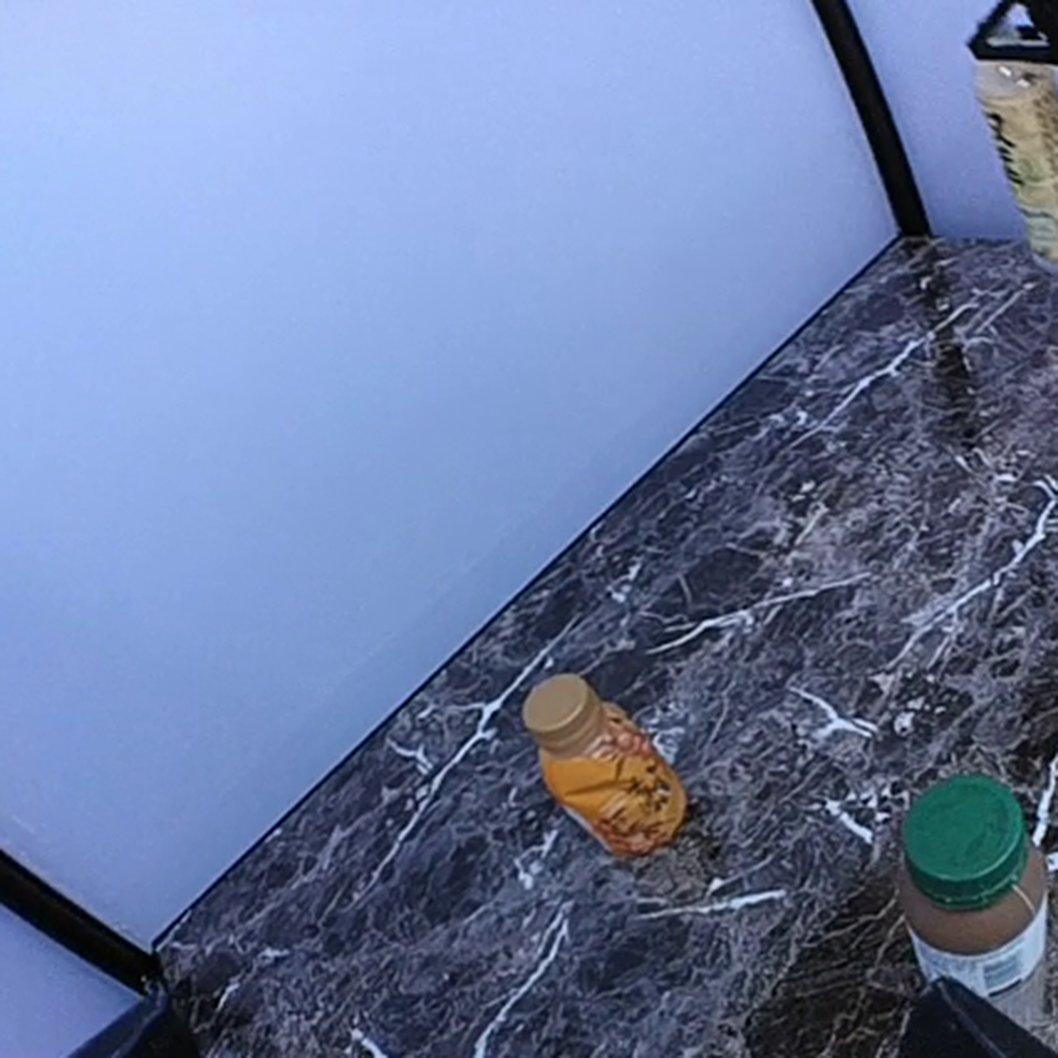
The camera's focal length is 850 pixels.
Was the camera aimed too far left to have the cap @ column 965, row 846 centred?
yes
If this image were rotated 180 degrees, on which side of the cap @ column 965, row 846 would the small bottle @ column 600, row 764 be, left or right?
right
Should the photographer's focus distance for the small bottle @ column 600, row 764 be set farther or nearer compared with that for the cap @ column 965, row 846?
farther
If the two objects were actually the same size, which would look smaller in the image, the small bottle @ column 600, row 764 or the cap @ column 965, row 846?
the small bottle
